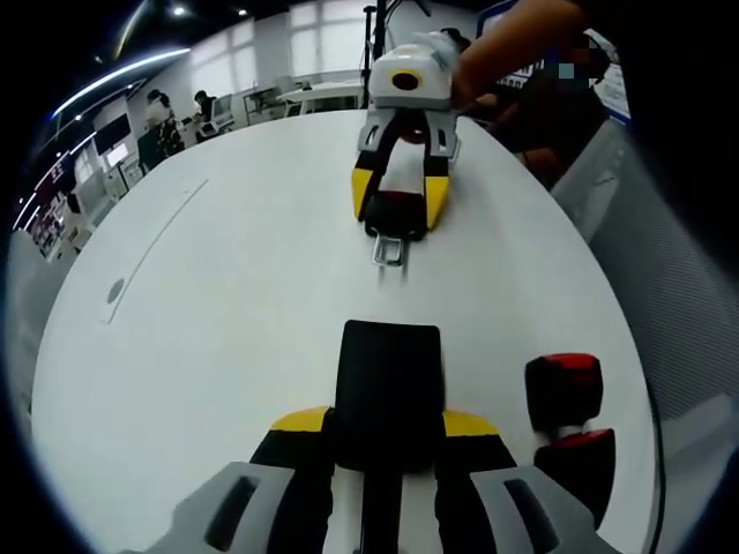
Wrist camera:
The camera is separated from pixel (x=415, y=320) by 16.5 cm.
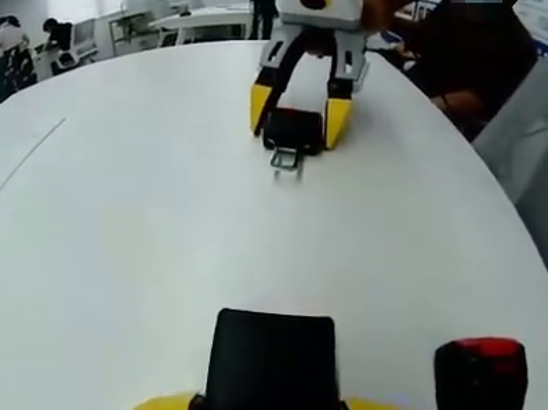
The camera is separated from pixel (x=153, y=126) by 30.1 cm.
